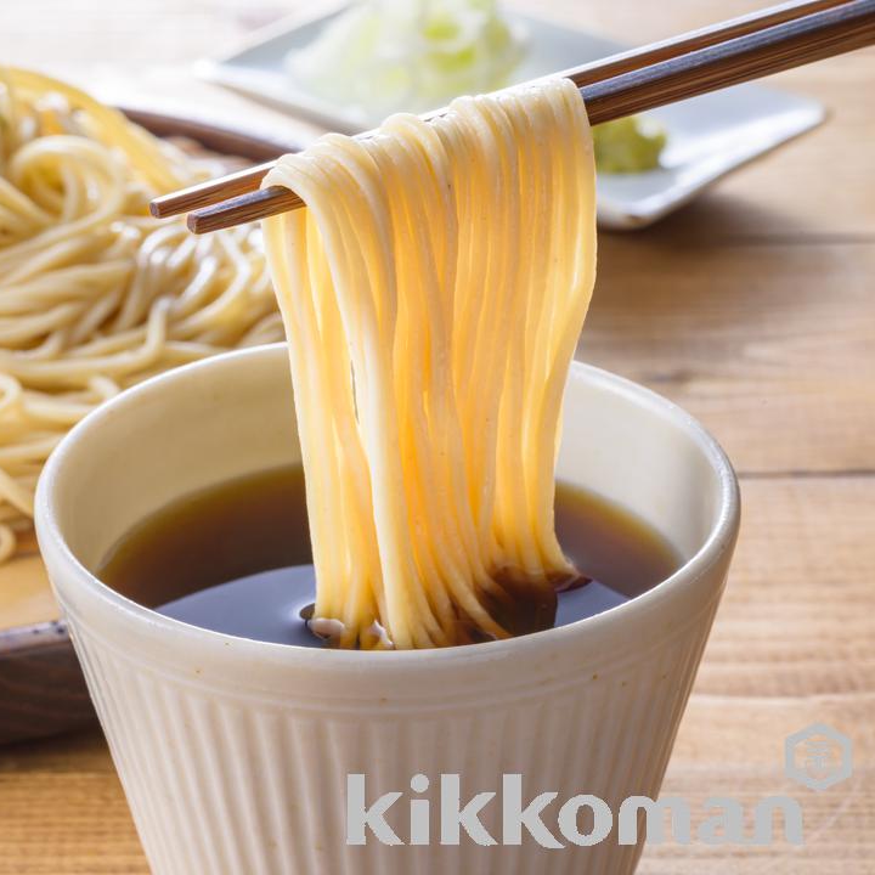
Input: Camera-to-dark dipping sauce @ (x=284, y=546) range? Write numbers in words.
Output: Two hundred eighty-one millimetres.
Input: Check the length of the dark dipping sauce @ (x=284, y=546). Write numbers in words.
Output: Sixty-eight millimetres.
